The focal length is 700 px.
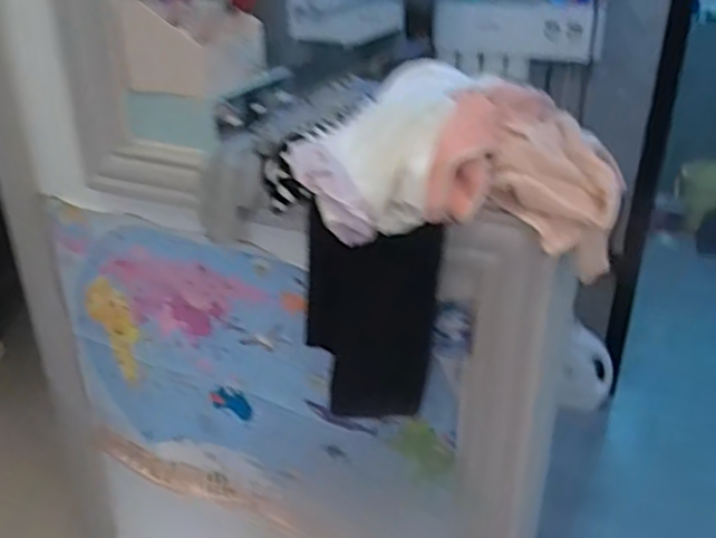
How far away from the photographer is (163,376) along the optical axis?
1332 millimetres

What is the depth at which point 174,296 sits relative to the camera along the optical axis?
122.0 centimetres

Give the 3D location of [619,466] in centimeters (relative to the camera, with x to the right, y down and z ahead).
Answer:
(80.0, 60.2, 215.5)

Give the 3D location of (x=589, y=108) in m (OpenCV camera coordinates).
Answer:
(0.664, -0.460, 2.024)

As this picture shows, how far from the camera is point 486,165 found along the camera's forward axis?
0.87 metres

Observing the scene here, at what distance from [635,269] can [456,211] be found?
4.847 ft

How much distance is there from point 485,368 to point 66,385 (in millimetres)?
960

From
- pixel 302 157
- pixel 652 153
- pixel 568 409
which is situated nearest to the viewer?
pixel 302 157

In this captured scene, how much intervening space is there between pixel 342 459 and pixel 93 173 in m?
0.65

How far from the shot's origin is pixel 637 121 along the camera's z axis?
6.451ft

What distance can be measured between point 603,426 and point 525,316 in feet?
5.00

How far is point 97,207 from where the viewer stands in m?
1.26

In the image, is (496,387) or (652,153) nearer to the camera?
(496,387)

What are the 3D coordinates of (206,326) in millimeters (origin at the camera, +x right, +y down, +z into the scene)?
(-263, 100, 1226)

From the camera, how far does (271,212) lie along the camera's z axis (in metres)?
0.99

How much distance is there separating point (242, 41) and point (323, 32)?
0.92 metres

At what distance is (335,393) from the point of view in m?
1.06

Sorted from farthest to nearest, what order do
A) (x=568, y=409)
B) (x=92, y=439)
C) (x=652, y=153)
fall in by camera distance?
(x=568, y=409)
(x=652, y=153)
(x=92, y=439)

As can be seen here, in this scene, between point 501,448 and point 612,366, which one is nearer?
point 501,448

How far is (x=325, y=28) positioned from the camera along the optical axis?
1970 mm

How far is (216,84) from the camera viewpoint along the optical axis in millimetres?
1079

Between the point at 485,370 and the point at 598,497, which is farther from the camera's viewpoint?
the point at 598,497

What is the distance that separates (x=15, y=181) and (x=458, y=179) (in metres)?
0.83
